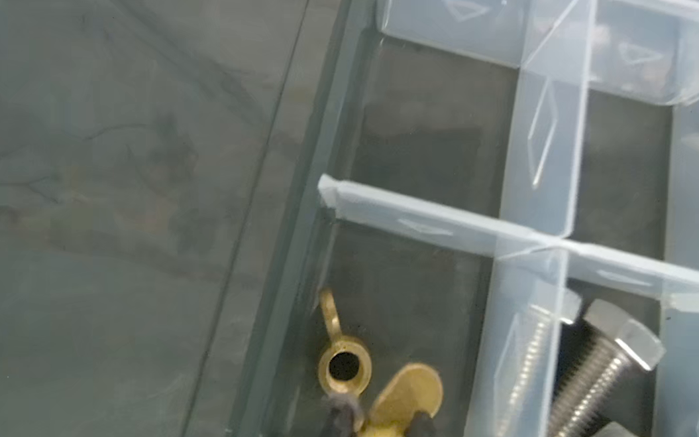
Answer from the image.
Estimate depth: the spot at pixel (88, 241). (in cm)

16.2

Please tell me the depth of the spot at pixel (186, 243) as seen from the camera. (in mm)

162

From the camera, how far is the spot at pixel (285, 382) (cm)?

15.0

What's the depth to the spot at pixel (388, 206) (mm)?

110

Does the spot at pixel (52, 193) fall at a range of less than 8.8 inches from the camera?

yes

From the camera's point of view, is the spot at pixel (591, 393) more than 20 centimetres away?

no

